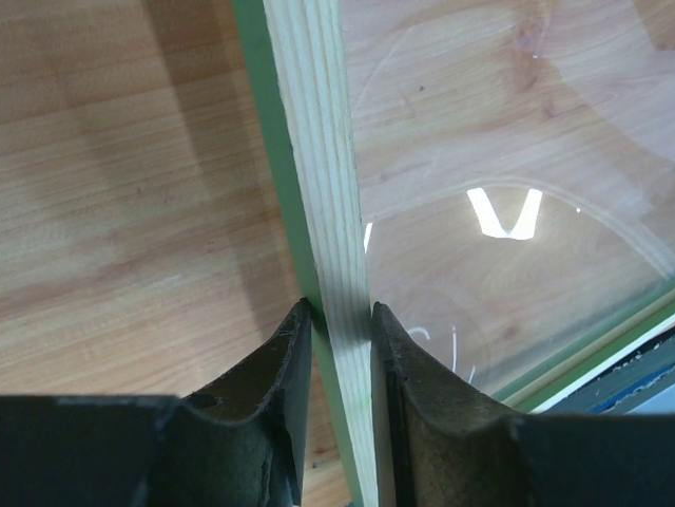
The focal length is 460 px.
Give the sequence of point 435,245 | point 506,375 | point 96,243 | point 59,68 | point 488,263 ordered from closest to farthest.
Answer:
point 59,68, point 96,243, point 435,245, point 488,263, point 506,375

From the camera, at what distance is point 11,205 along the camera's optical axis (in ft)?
0.388

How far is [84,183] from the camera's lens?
0.403 ft

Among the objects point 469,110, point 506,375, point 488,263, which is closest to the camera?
point 469,110

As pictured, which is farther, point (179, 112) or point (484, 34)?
point (484, 34)

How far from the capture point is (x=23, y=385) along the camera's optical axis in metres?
0.151

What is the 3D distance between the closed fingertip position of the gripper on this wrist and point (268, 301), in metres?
0.039

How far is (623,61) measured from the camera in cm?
18.4

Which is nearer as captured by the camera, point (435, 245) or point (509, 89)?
point (509, 89)

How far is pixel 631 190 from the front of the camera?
24.3 cm

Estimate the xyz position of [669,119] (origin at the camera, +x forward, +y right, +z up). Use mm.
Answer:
(221, 165, 66)

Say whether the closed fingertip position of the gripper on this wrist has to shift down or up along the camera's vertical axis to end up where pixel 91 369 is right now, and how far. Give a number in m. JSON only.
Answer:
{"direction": "down", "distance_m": 0.021}

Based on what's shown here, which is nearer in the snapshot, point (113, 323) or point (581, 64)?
point (113, 323)

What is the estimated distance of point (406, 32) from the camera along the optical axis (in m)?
0.137

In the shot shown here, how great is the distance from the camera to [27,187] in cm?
11.7

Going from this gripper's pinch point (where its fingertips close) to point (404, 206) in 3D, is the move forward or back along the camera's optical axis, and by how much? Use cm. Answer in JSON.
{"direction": "forward", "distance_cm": 2.9}

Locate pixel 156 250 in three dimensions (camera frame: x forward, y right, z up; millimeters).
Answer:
(144, -56, 1)

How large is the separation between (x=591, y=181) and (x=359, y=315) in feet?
0.491

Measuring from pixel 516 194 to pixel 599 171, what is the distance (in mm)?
53

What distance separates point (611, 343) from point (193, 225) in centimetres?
33.1

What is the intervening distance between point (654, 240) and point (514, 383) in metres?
0.133

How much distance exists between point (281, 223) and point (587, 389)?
372mm

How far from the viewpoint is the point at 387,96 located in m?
0.147

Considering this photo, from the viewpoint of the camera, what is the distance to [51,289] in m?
0.136

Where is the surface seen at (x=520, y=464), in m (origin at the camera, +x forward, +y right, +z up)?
(0.033, 0.013, -0.015)

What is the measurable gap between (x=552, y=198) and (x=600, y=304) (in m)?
0.137

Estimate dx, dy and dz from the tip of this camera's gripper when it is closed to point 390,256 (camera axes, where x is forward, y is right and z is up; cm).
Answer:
(4.1, 2.1, 1.8)
